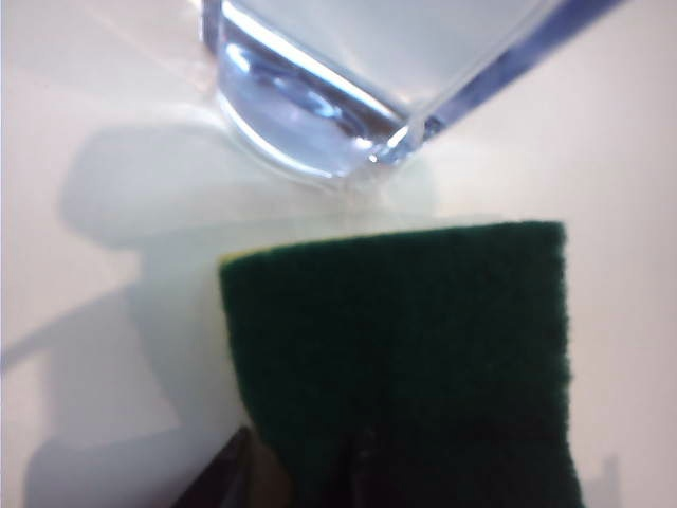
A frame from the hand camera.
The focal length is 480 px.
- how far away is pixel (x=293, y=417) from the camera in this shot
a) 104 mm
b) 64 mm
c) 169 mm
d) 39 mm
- a) 104 mm
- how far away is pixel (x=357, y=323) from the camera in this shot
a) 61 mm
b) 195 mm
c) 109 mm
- c) 109 mm
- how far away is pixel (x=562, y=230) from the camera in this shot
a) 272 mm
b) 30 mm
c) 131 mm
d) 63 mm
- c) 131 mm
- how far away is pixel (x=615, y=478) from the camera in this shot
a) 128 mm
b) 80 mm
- a) 128 mm
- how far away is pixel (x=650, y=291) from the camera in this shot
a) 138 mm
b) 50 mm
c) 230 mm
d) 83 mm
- a) 138 mm
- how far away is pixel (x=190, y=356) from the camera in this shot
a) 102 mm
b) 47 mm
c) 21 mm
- a) 102 mm
